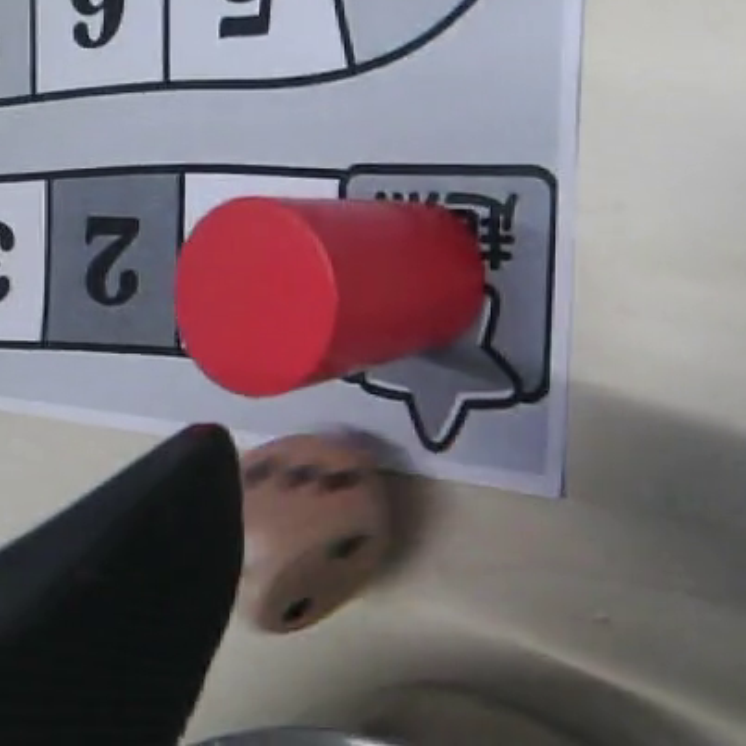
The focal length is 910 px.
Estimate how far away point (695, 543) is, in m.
0.177
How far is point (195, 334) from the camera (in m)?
0.156
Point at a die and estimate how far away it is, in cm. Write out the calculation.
Pixel: (317, 513)
Opposite edges: (314, 434), (314, 622)
Span in the image = 622 - 434 = 188 px
Physical span ≈ 3.9 cm
Distance from the camera = focal length · physical span / span in the image = 910 · 3.9 / 188 = 18.9 cm
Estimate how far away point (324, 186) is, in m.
0.210
